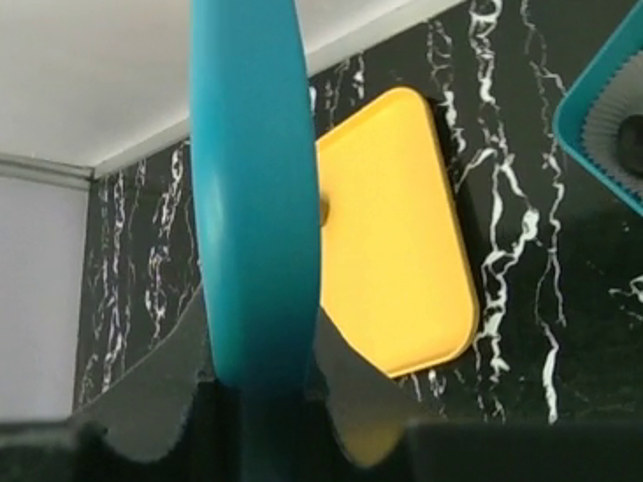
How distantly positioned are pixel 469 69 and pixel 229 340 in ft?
1.577

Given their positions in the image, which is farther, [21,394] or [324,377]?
[21,394]

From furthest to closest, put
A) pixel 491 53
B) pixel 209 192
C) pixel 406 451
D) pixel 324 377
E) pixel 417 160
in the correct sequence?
pixel 417 160
pixel 491 53
pixel 324 377
pixel 209 192
pixel 406 451

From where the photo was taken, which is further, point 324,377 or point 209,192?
point 324,377

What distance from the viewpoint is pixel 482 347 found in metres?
0.485

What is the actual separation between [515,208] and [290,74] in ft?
1.400

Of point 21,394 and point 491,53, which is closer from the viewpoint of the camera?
point 491,53

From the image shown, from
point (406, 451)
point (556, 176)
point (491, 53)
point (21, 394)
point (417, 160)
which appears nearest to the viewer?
point (406, 451)

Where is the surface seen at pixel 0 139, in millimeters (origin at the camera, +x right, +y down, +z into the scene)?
(-453, -142, 933)

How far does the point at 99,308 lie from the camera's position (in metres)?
0.960

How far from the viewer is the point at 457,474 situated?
33 mm

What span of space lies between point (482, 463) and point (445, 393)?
0.485 meters

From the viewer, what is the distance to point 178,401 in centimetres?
8.2

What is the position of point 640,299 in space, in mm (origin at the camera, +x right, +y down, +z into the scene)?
(183, 33, 410)

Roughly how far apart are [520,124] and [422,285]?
137mm

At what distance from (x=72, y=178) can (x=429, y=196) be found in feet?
2.354

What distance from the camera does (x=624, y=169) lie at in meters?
0.402

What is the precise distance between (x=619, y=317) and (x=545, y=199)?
8.9 centimetres

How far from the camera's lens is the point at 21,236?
102.0 centimetres

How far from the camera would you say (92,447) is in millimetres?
39

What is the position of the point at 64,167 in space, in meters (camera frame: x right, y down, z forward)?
(-0.405, -0.114, 1.051)

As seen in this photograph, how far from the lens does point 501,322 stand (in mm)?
476

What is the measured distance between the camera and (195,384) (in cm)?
8.9
